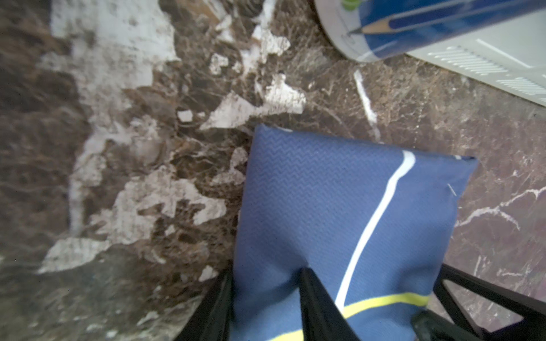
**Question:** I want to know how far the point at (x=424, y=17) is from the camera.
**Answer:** About 5.8 centimeters.

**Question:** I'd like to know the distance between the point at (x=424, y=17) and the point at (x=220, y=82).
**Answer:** About 6.9 centimeters apart.

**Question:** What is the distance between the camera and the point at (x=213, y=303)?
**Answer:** Depth: 6.7 centimeters.

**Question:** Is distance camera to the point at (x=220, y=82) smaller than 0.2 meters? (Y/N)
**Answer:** Y

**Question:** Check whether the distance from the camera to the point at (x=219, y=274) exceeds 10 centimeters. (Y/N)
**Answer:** N

